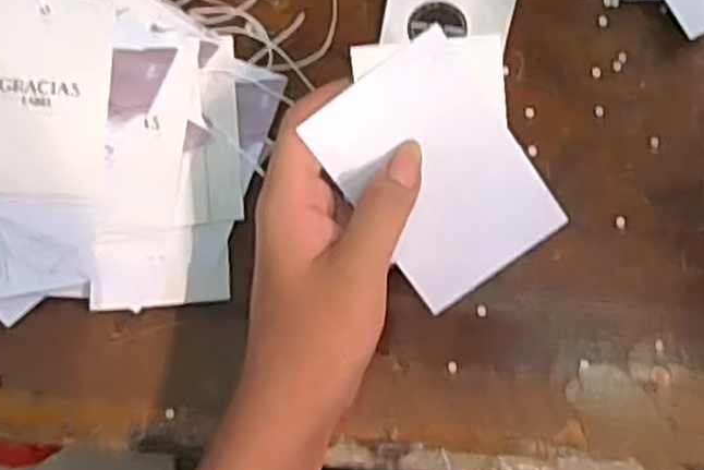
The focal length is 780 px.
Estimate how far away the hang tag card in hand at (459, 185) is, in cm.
32.3
